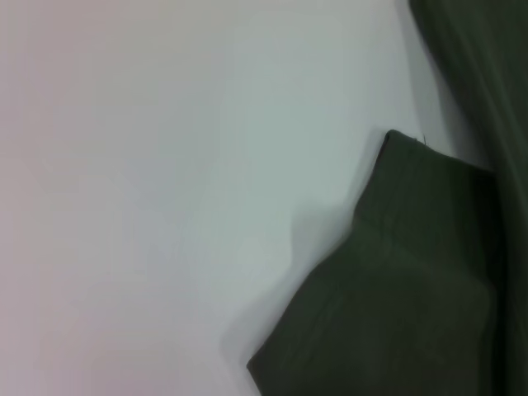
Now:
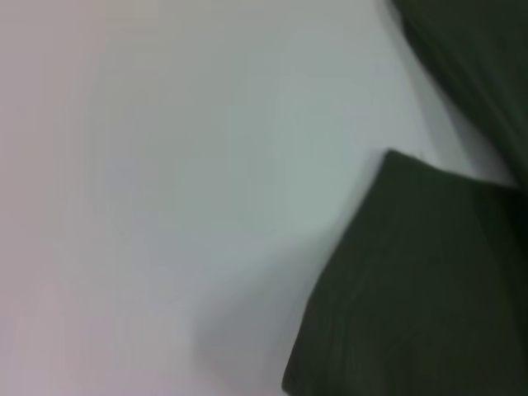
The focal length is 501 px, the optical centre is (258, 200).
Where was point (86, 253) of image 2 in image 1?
[33, 145]
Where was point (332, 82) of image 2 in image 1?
[329, 26]
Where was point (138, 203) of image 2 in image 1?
[101, 103]
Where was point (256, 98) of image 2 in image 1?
[248, 23]
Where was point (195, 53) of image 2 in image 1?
out of view
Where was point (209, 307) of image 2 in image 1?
[162, 228]
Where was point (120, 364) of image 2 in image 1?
[54, 269]
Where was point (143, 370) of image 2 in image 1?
[78, 280]
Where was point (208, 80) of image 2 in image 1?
out of view
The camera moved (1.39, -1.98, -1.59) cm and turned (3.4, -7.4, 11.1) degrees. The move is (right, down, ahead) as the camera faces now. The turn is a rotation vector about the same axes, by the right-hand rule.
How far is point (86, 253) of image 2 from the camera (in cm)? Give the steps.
Same point in image 1: (33, 145)
Lens distortion: small
With the camera's turn undone = (33, 145) rotated by (-3.4, 7.4, -11.1) degrees = (104, 213)
Shift in y = 213 - 253 = -40 px
Pixels from centre = 213 - 200 = 13 px
Depth = (focal length * move down - pixels from centre * move ahead) / shift = (501 * (-1.98) - 13 * (-1.59)) / (-40) = (-991.98 - (-20.67)) / (-40) = -971.31 / (-40) = 24.3 cm
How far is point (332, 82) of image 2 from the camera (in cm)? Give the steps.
Same point in image 1: (329, 26)
Lens distortion: small
With the camera's turn undone = (329, 26) rotated by (-3.4, 7.4, -11.1) degrees = (362, 38)
Shift in y = 38 - 82 = -44 px
Pixels from centre = 38 - 200 = -162 px
Depth = (focal length * move down - pixels from centre * move ahead) / shift = (501 * (-1.98) - (-162) * (-1.59)) / (-44) = (-991.98 - 257.58) / (-44) = -1249.56 / (-44) = 28.4 cm
